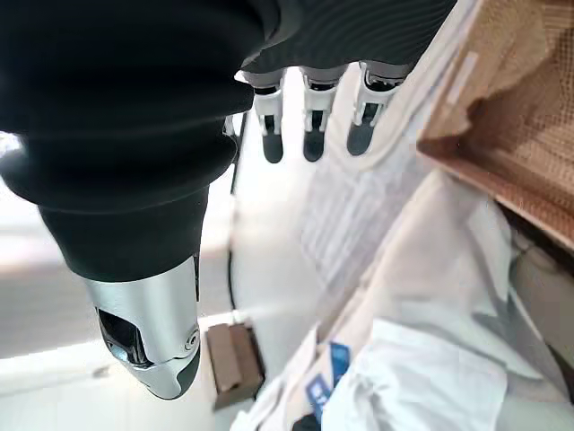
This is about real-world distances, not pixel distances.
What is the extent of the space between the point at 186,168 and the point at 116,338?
0.144ft

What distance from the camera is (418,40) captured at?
0.310 feet

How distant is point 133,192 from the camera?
4.9 cm

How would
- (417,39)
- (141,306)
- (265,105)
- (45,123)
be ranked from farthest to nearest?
(265,105) → (417,39) → (141,306) → (45,123)

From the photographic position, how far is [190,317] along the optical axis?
0.075 meters

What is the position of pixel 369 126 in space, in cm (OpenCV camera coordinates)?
(5.6, -6.2, 17.0)

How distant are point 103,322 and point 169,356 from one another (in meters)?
0.018

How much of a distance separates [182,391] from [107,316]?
1.43 inches

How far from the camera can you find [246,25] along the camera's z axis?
0.054 m

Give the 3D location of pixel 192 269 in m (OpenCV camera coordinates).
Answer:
(-0.021, 0.010, 0.071)

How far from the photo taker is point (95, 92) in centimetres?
4.1

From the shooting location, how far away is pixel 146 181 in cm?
5.0

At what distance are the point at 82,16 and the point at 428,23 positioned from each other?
0.093 meters

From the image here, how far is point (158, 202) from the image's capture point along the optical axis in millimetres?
52

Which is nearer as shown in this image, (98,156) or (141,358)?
(98,156)

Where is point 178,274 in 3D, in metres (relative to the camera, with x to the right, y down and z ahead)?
(-0.023, 0.011, 0.067)

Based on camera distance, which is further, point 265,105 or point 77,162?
point 265,105

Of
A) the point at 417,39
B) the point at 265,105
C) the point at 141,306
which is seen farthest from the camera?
the point at 265,105

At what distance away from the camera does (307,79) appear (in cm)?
13.0

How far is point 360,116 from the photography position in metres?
0.165

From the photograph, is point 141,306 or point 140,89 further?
point 141,306
